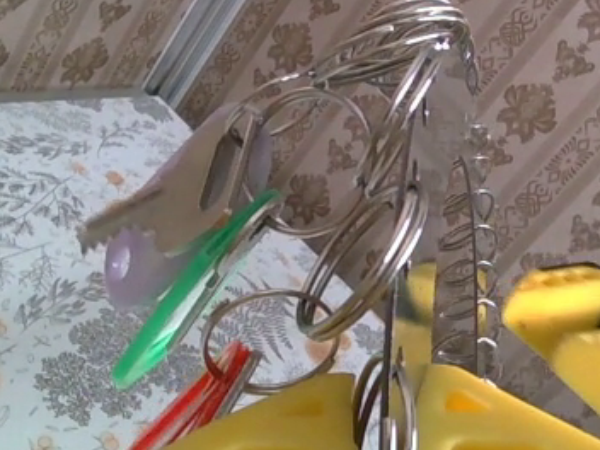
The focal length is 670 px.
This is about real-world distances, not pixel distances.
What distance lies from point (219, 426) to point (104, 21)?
76.9 cm

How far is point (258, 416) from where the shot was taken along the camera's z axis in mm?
81

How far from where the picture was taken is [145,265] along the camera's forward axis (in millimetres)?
118

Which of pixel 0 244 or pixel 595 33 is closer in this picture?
pixel 0 244

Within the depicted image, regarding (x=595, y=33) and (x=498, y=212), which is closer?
(x=595, y=33)

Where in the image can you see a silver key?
(169,198)

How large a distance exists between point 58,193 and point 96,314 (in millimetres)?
142

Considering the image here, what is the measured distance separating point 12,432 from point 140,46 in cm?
54.3

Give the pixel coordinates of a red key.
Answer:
(191,408)

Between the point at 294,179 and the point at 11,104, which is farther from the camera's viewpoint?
the point at 294,179

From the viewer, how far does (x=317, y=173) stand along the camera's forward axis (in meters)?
0.876

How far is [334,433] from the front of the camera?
0.075 m

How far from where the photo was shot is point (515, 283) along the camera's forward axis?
2.535ft

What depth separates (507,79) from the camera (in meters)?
0.727

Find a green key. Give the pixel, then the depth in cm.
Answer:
(186, 300), 11.4 cm

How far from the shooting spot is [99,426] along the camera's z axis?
49.0 cm

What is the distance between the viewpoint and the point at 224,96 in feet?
3.000

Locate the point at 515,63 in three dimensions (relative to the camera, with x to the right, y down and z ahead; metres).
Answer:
(0.244, -0.182, 0.720)

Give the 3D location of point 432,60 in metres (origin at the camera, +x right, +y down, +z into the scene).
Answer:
(0.020, -0.025, 0.097)

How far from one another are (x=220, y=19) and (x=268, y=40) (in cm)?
7.2
